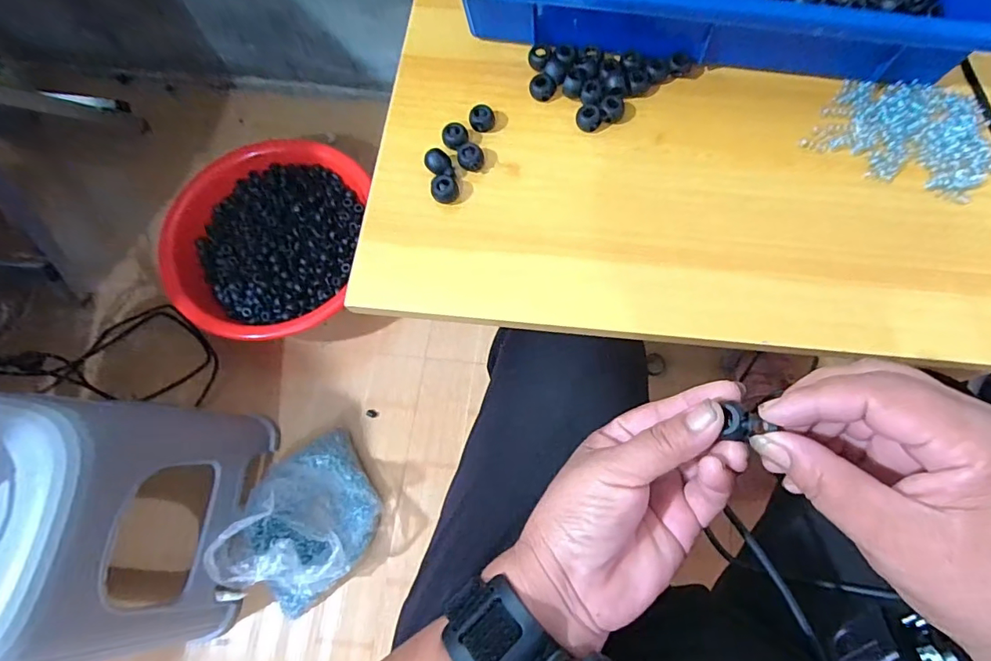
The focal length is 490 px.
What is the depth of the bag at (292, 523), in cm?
66.1
